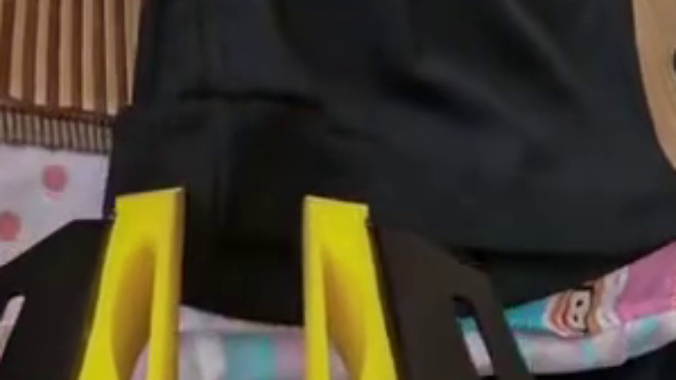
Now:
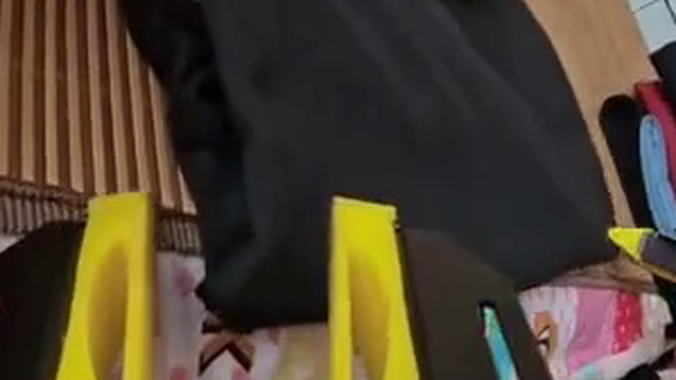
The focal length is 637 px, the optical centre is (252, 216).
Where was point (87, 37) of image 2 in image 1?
out of view
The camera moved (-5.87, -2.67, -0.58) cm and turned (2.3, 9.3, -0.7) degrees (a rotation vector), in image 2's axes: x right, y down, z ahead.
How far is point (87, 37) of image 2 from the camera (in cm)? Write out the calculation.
Match in image 1: out of view, so can't triangulate
Depth ~ 22.9 cm
